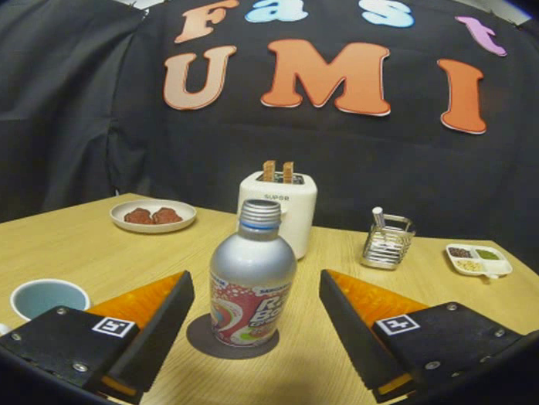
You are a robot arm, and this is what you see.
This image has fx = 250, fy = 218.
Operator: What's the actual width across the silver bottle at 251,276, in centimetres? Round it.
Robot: 7 centimetres
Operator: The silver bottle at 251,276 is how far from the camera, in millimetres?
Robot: 175 millimetres
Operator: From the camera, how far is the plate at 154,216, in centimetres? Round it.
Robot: 58 centimetres
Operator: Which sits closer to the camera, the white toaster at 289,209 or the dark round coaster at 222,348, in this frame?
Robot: The dark round coaster
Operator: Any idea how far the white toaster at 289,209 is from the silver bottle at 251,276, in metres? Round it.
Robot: 0.25 metres
